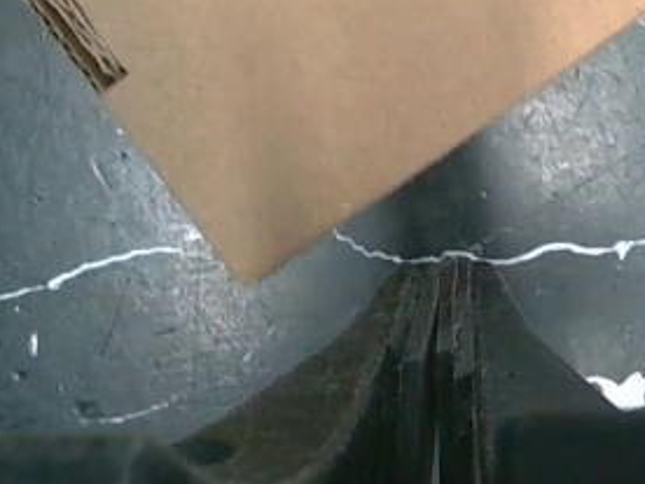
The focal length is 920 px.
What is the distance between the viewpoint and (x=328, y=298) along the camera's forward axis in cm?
17.5

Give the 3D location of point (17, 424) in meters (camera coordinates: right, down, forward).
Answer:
(-0.056, 0.034, 0.186)

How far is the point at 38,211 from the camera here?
0.177 metres

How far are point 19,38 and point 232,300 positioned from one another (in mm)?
60

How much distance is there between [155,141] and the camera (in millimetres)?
119

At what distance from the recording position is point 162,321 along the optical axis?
0.179 meters

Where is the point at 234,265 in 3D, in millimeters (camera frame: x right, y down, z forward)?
(-11, 3, 121)

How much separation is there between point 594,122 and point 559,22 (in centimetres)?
5.5

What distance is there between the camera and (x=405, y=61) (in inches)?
4.47

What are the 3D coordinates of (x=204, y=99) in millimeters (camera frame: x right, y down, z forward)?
(-14, -18, 117)

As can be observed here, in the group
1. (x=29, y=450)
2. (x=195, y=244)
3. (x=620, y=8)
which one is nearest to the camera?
(x=29, y=450)

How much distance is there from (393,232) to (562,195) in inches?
1.25

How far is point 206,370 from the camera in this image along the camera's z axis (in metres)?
0.180

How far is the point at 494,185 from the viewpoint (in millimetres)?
167

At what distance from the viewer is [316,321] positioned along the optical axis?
6.92 inches

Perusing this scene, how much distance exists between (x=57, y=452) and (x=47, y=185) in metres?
0.142

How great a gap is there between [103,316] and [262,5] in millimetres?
85

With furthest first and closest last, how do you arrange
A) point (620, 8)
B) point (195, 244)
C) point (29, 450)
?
point (195, 244), point (620, 8), point (29, 450)

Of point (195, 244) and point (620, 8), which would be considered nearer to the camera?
point (620, 8)

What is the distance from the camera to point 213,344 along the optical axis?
0.587ft

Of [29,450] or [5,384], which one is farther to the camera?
[5,384]
